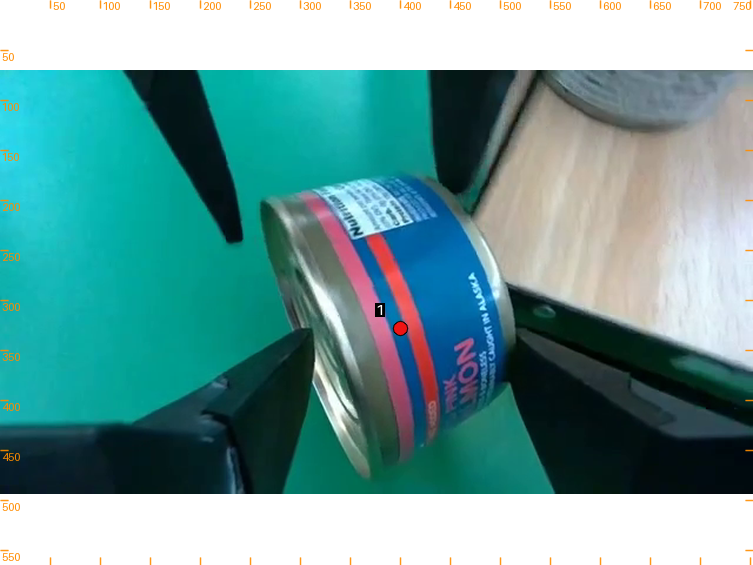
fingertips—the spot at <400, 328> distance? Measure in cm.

2.4

